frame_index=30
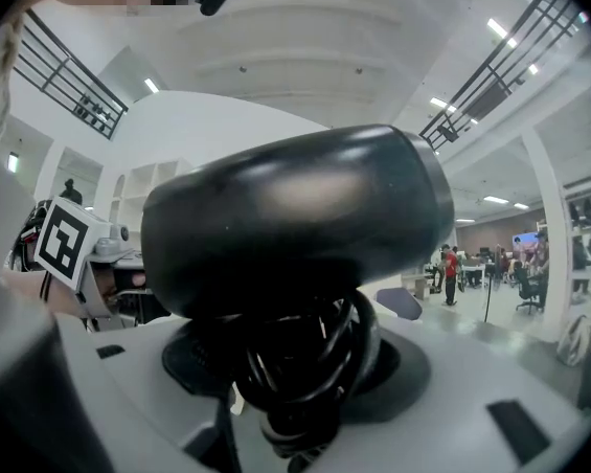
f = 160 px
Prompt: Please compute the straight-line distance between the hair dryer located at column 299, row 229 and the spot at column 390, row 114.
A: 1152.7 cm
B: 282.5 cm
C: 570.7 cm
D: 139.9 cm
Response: C: 570.7 cm

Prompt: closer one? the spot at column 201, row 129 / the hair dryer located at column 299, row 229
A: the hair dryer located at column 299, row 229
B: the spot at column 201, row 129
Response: A: the hair dryer located at column 299, row 229

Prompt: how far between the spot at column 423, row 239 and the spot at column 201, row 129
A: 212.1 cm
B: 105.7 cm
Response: A: 212.1 cm

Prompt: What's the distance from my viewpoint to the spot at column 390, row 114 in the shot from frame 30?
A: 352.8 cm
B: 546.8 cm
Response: A: 352.8 cm

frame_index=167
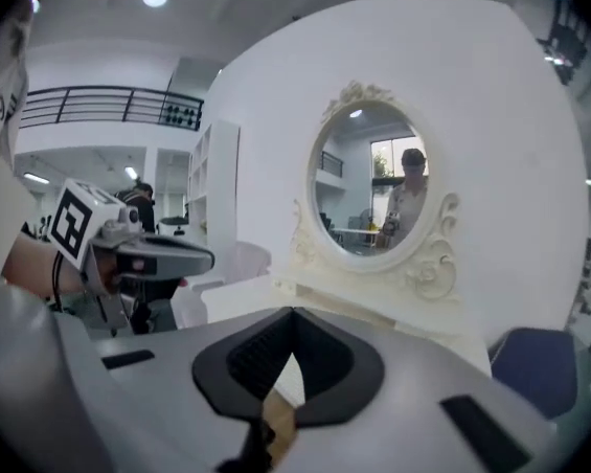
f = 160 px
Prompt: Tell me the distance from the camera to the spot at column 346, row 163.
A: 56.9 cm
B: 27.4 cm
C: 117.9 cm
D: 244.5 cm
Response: A: 56.9 cm

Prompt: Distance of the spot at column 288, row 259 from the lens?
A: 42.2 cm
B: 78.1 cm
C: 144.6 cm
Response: B: 78.1 cm

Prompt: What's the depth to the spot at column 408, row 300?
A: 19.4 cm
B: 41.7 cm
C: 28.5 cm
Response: B: 41.7 cm

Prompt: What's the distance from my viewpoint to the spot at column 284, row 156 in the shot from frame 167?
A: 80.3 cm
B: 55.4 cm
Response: A: 80.3 cm

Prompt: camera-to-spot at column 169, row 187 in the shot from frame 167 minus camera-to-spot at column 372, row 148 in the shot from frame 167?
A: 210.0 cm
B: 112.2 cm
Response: A: 210.0 cm

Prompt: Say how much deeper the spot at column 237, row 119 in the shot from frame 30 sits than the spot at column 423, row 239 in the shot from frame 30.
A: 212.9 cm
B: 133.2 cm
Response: B: 133.2 cm

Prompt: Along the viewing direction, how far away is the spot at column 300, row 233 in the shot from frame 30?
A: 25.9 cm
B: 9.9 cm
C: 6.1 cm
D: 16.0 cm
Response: C: 6.1 cm

